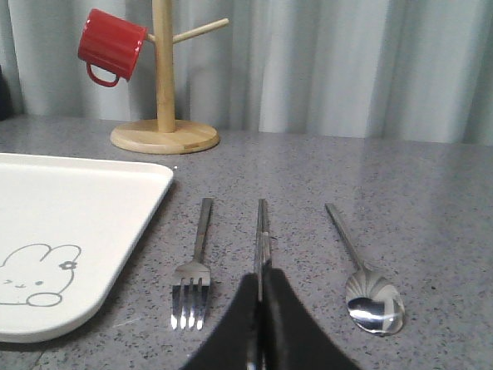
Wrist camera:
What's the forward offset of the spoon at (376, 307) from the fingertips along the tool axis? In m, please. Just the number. 0.118
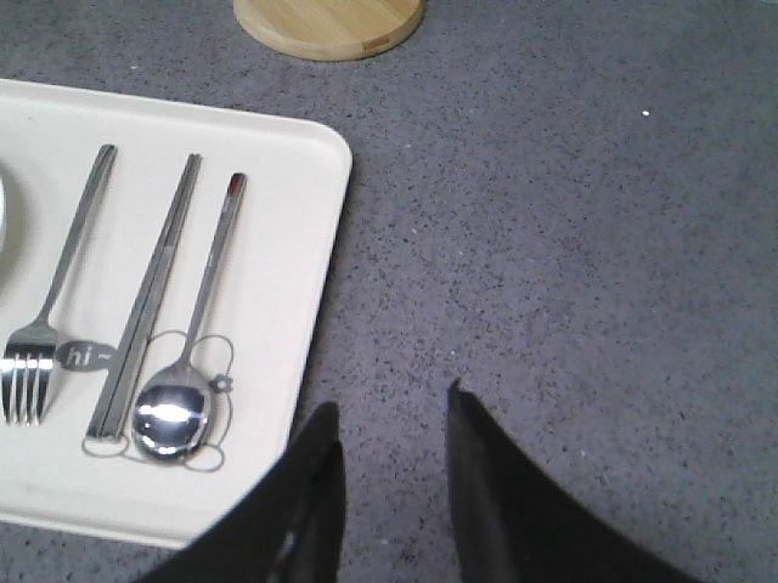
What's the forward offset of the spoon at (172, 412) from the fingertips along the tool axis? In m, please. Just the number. 0.150
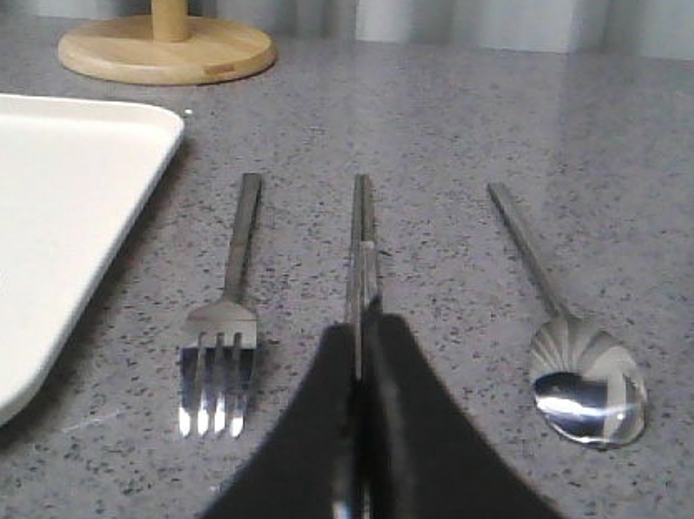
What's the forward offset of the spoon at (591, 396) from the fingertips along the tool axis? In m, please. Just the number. 0.115
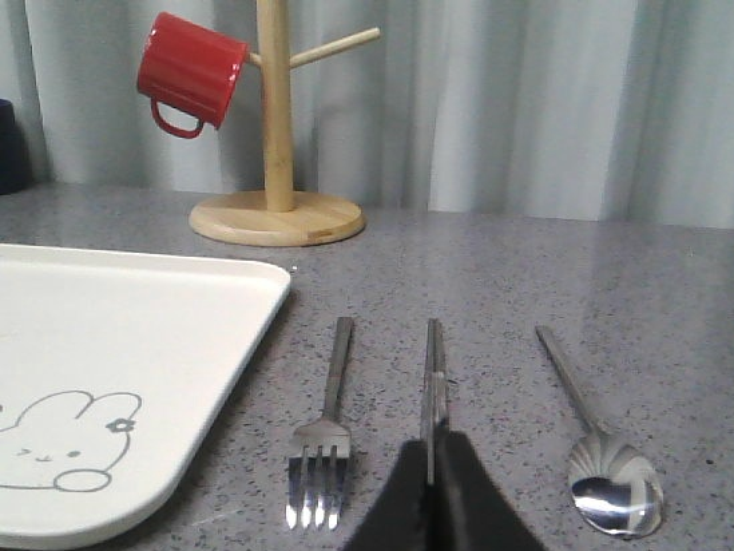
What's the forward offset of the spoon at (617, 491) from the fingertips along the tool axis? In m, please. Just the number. 0.118
